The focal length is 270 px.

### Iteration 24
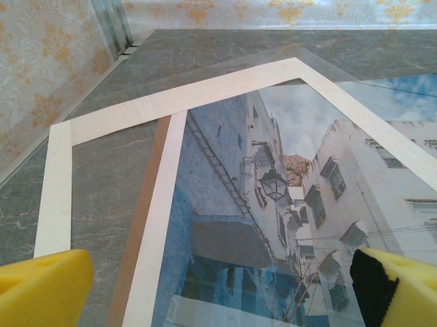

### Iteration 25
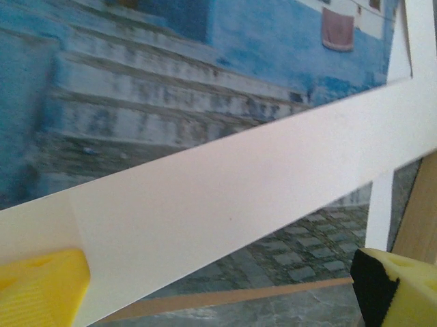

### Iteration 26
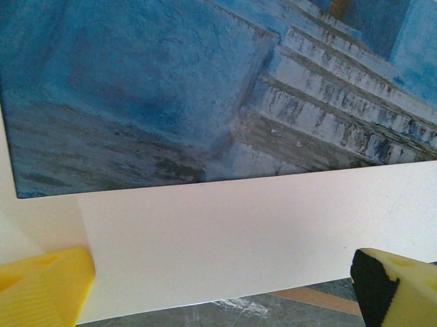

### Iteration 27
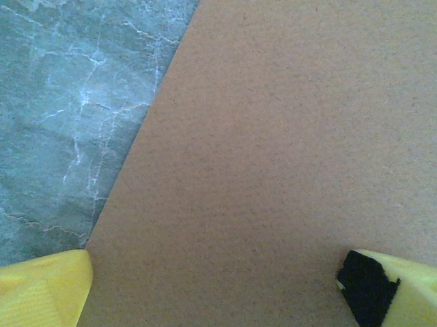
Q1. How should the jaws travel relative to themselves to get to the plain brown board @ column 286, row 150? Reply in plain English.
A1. Approximately 3 cm right, 3 cm up and 3 cm forward.

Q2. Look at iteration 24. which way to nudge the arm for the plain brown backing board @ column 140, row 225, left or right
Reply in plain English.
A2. Left, no doubt.

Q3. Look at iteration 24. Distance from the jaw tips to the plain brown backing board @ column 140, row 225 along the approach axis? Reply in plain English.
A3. 9 cm forward.

